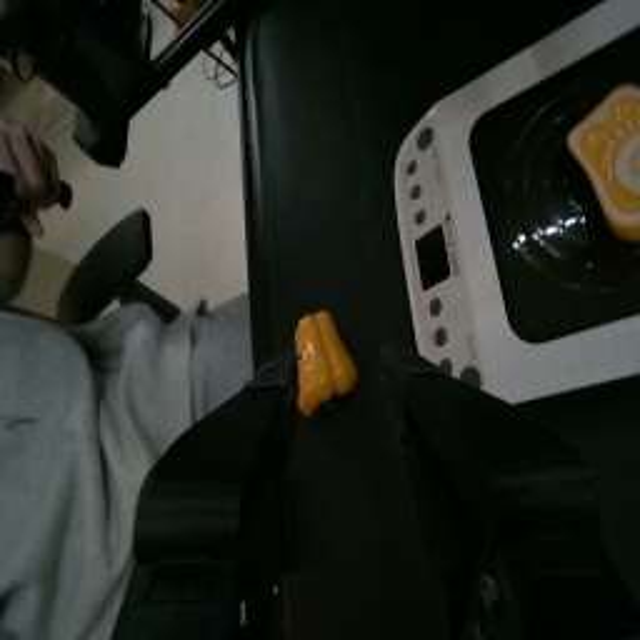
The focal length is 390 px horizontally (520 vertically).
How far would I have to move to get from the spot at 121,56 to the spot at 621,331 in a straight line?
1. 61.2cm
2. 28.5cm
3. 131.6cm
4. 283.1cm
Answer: 1
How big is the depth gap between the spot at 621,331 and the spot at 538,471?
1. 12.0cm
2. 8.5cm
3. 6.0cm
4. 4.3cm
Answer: 1
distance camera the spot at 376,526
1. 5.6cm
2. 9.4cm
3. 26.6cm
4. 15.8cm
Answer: 3
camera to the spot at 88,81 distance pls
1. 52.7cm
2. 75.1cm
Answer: 1
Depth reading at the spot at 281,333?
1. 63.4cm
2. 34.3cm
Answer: 2
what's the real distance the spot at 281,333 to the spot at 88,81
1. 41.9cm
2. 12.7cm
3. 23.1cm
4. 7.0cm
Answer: 1
